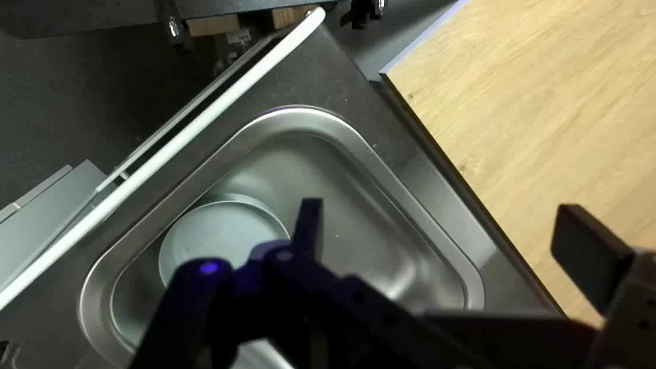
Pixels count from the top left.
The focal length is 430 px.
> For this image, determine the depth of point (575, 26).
52.7 centimeters
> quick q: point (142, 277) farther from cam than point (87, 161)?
no
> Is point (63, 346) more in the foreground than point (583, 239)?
no
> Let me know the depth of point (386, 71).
50.4 centimeters
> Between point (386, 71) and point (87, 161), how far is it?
127.9 centimeters
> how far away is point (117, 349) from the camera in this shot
52.4 centimeters
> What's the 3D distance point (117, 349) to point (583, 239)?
54.0 centimeters
